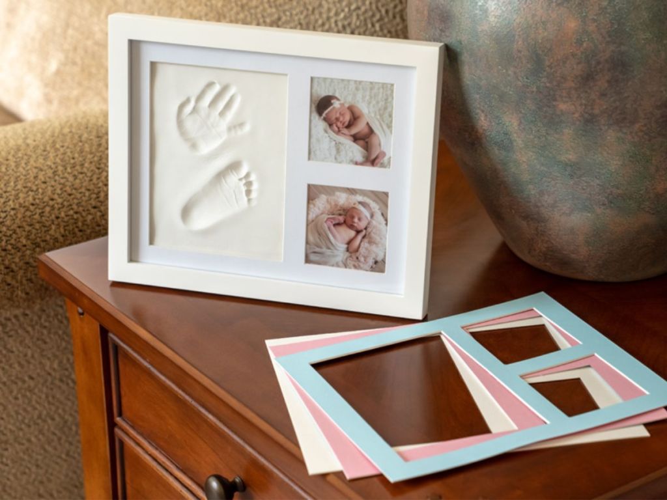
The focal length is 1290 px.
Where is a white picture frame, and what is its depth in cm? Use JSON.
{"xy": [271, 163], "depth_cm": 113.6}
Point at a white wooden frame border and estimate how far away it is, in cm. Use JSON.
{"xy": [277, 46], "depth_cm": 109.7}
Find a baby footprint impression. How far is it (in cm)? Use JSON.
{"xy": [221, 197], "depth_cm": 115.9}
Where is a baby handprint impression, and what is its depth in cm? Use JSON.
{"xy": [210, 117], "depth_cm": 114.2}
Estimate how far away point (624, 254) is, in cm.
115.0
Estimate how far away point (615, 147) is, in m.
1.056
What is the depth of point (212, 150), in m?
1.149
